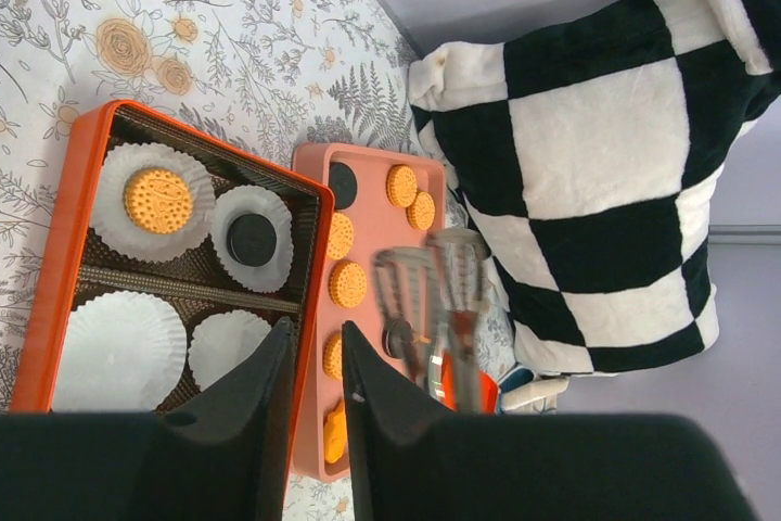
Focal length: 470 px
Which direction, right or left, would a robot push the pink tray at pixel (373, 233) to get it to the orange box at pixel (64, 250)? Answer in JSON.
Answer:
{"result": "left"}
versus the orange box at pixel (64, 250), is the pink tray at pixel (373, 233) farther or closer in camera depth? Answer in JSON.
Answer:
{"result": "farther"}
